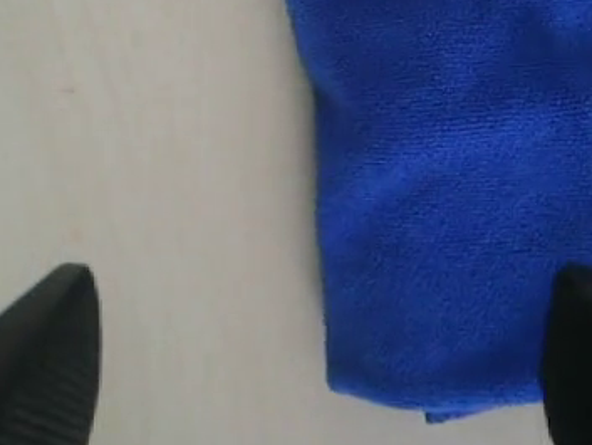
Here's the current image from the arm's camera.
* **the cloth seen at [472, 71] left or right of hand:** Right
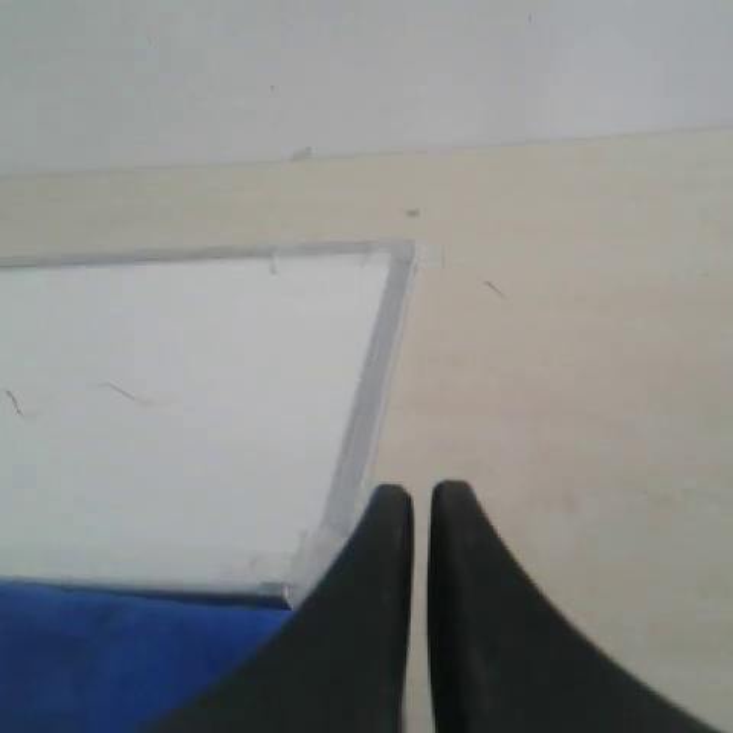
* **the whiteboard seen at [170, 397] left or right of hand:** Left
